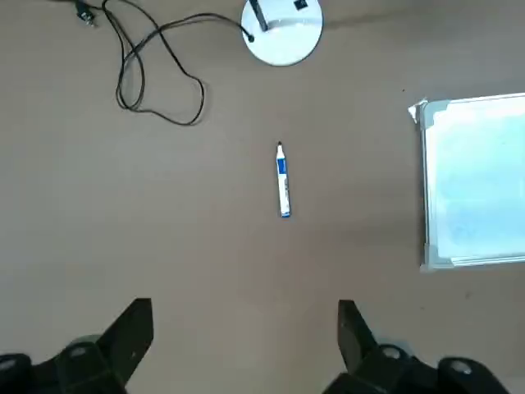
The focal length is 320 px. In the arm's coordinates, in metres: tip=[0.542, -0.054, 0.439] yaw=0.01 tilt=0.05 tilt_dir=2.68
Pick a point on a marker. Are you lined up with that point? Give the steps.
Marker: pixel (281, 160)
Spot straight below the gripper: (274, 204)
Offset right in the picture ≈ 0.014 m
Offset up in the picture ≈ 0.081 m
Picture right, in the arm's axes = (cos(yaw), sin(yaw)) = (cos(0.01), sin(0.01)) = (1.000, 0.010)
Picture up, in the arm's axes = (-sin(yaw), cos(yaw)) = (-0.010, 1.000)
Move = offset right × picture right + offset up × picture up = 0.014 × (1.000, 0.010) + 0.081 × (-0.010, 1.000) = (0.013, 0.081) m
New position = tip + move = (0.542, -0.054) + (0.013, 0.081) = (0.555, 0.027) m
Length of the move = √(0.013² + 0.081²) = 0.082 m
Lined up (within 0.02 m)? 0.082 ≥ 0.02, so no
